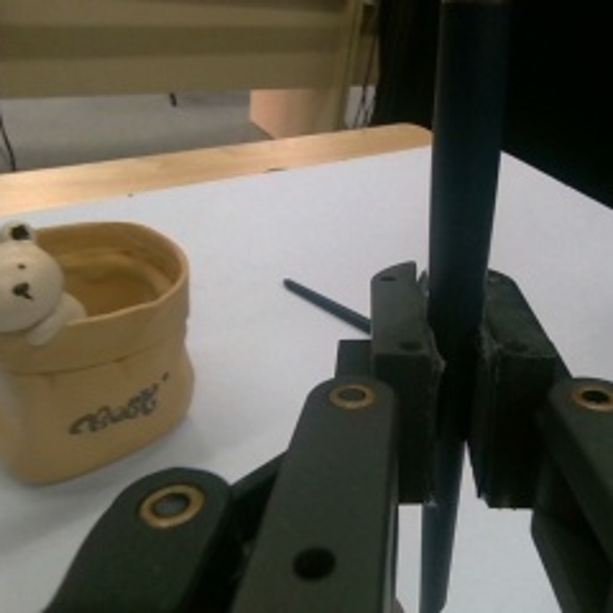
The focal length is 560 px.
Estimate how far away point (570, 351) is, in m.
0.351
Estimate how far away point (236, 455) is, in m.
0.243
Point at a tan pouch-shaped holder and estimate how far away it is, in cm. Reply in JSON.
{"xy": [77, 399], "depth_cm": 19.4}
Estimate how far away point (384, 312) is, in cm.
9.0
